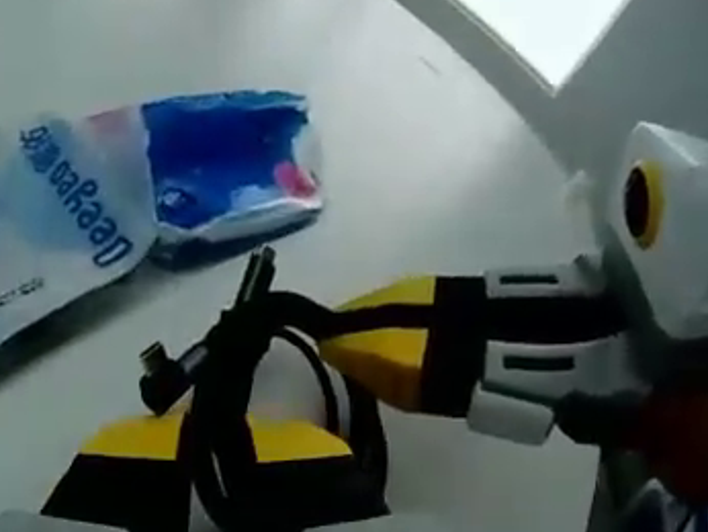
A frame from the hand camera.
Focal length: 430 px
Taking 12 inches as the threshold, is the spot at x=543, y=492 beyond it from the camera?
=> No
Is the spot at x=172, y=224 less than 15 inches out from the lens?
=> Yes
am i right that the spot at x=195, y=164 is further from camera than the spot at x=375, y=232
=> No
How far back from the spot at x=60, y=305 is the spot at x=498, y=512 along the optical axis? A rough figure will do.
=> 2 inches
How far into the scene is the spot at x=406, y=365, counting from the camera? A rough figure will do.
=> 5 inches
